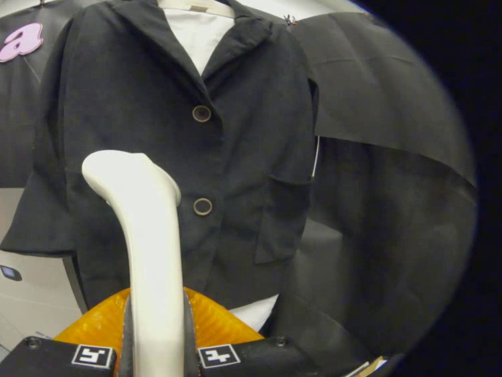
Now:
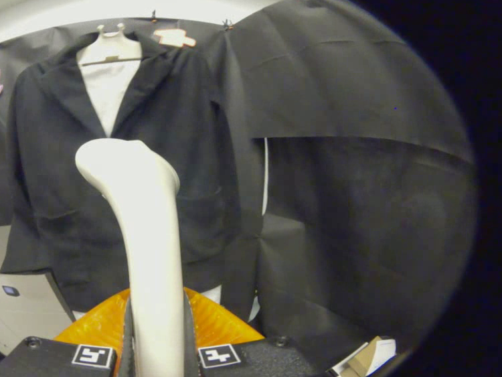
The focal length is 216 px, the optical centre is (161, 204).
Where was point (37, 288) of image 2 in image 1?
[47, 275]
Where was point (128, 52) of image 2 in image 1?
[217, 9]
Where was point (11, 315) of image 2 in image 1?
[6, 300]
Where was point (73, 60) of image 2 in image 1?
[154, 0]
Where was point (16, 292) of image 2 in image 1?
[17, 276]
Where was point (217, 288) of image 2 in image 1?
[275, 297]
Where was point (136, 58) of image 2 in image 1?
[227, 16]
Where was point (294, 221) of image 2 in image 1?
[332, 231]
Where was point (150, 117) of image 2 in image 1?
[247, 74]
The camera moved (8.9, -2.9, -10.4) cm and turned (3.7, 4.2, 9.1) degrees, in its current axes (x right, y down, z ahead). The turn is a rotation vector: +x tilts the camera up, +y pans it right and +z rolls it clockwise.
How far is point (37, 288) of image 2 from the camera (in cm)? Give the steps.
In image 1: (47, 275)
Lens distortion: too large to triangulate
Depth by eye: about 38.1 cm
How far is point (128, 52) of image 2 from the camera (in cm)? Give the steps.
In image 1: (217, 9)
Lens distortion: too large to triangulate
Depth by eye: about 32.6 cm
